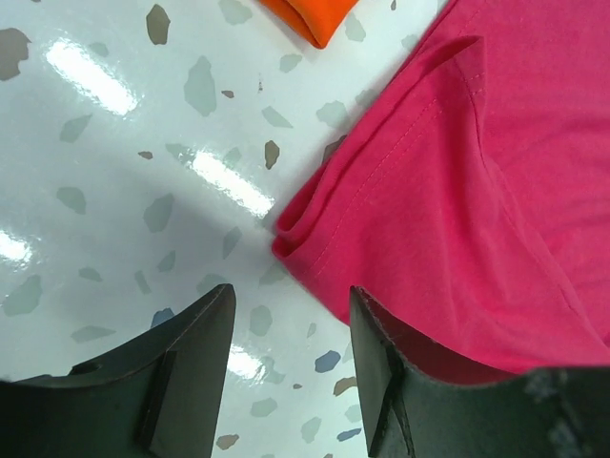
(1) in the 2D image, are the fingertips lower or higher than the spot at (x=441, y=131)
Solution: lower
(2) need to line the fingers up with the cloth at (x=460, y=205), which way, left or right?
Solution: right
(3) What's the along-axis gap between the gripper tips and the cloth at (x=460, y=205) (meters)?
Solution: 0.074m
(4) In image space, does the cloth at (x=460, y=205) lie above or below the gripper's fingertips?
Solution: above
